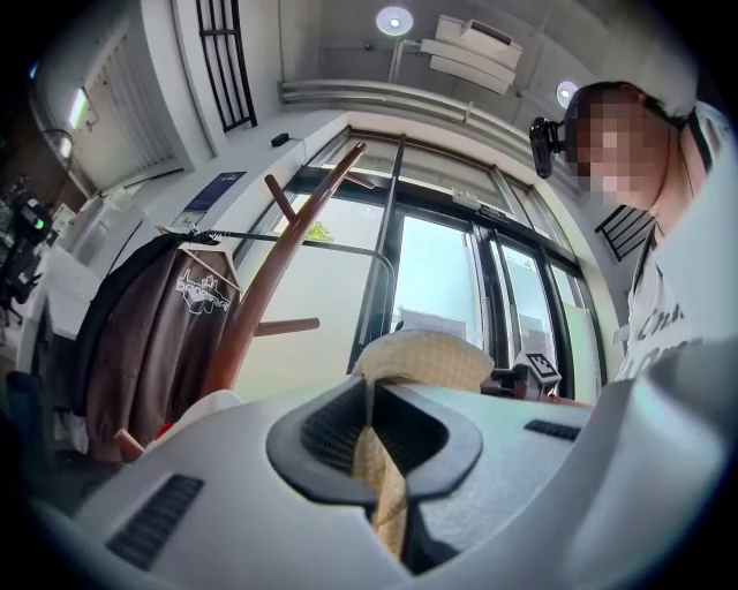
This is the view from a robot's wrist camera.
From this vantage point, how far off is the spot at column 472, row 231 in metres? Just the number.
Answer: 1.34
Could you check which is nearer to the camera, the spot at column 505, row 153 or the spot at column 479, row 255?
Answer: spot at column 479, row 255
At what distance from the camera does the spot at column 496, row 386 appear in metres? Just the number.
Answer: 0.20
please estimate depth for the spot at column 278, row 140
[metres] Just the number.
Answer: 1.20
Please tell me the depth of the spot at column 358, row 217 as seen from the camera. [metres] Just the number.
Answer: 1.37
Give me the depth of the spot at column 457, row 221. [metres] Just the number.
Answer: 1.40
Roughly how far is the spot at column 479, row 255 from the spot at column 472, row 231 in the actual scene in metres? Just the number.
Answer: 0.30
